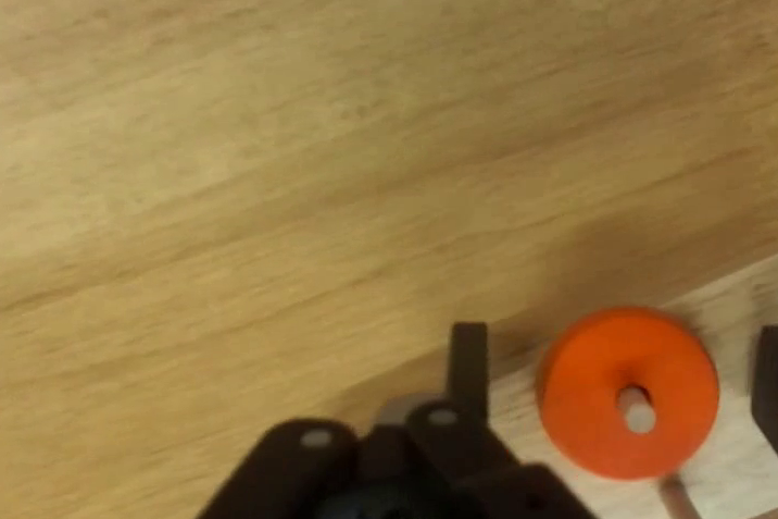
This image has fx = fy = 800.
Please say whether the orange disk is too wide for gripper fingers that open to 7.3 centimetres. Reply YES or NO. NO
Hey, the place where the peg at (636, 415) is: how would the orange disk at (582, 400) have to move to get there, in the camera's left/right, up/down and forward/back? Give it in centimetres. Right: 0.9 centimetres / down: 0.2 centimetres / back: 0.8 centimetres
